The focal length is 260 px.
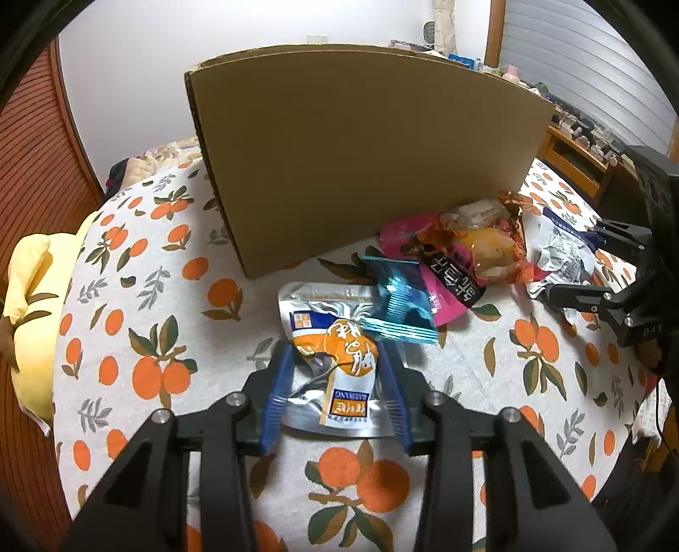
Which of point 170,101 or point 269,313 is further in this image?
point 170,101

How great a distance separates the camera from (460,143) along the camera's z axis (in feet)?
0.462

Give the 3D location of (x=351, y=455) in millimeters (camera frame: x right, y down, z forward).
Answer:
(7, 78, 99)

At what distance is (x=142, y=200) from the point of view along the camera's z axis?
8.70 inches

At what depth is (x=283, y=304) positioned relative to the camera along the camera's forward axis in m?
0.131

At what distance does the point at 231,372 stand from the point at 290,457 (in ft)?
0.172

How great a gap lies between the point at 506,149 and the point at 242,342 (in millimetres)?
246

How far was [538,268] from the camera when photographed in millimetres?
139

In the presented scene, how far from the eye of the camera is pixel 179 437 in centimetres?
6.0

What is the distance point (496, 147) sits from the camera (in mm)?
158

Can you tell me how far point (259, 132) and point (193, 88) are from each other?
3.4cm

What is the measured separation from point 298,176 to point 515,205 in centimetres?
19.4

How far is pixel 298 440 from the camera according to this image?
0.103m

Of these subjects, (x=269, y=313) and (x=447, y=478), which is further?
(x=269, y=313)

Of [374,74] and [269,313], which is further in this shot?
[269,313]

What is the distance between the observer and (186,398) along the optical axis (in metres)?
0.109

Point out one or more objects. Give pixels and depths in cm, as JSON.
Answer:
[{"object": "orange label", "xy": [335, 374], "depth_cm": 11.0}, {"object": "tall brown cardboard box", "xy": [365, 157], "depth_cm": 12.3}, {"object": "orange-print tablecloth", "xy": [140, 323], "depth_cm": 13.4}, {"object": "blue foil wrapper", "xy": [399, 306], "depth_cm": 12.5}]

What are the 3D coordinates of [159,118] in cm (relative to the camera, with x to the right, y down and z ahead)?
(-127.1, -116.8, 126.6)
